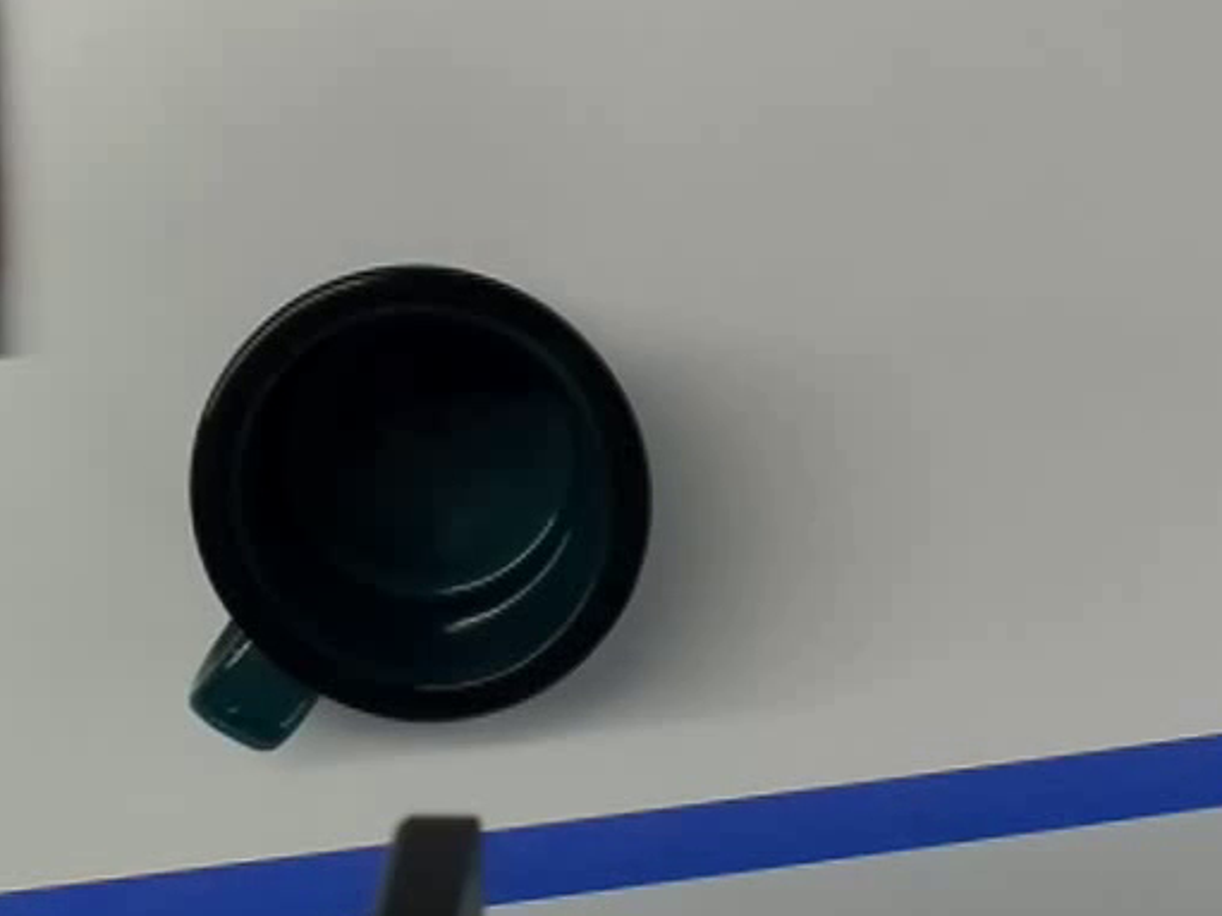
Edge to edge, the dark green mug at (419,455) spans 10.2 centimeters.
